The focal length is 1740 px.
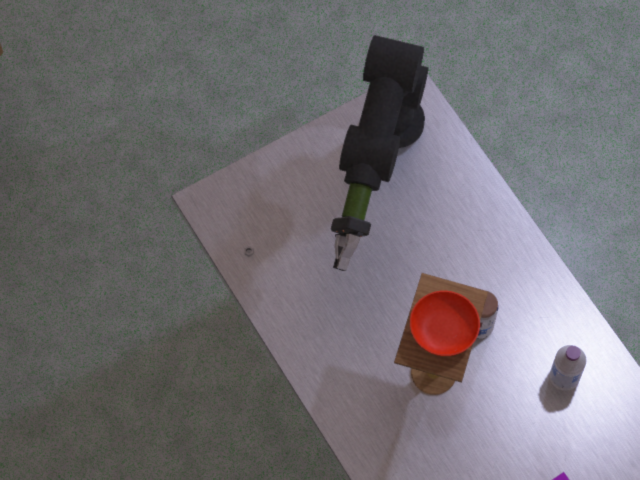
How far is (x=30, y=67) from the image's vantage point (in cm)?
484.8

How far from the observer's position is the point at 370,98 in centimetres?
357.9

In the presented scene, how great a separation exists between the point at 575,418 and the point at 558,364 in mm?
141

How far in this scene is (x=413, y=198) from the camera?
3.93 metres

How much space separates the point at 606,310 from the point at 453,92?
2.475 feet

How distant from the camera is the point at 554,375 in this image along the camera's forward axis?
12.128ft

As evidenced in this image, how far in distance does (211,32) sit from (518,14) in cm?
86.9

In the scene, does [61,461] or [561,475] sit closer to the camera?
[561,475]

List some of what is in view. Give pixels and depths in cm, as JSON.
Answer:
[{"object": "bottle", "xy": [567, 367], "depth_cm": 363.5}]

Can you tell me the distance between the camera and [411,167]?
395.8 cm

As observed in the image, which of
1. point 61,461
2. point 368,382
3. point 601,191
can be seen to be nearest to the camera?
point 368,382

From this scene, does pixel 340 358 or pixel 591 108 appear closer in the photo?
pixel 340 358

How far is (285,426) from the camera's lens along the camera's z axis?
14.463 feet

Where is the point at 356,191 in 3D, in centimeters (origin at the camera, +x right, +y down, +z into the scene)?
(7.5, -10.0, 357.6)

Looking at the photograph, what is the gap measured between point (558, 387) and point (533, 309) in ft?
0.62

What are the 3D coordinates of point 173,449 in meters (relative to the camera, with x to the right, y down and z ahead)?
(-0.370, 0.529, 4.384)

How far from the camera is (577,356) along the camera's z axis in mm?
3612

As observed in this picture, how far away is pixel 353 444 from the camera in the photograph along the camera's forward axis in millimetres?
3684
